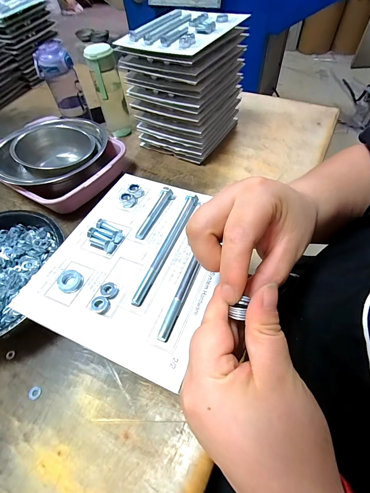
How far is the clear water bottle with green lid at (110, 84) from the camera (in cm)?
64.5
